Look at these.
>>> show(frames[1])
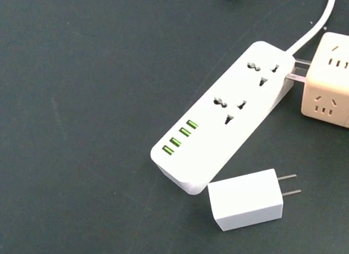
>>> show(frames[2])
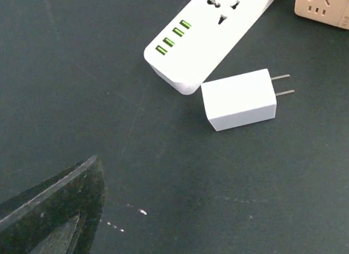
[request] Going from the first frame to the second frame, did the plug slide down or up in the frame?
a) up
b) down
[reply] a) up
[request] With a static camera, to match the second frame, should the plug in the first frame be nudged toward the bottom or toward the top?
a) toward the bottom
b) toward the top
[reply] b) toward the top
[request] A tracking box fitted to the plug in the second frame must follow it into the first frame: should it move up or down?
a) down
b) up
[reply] a) down
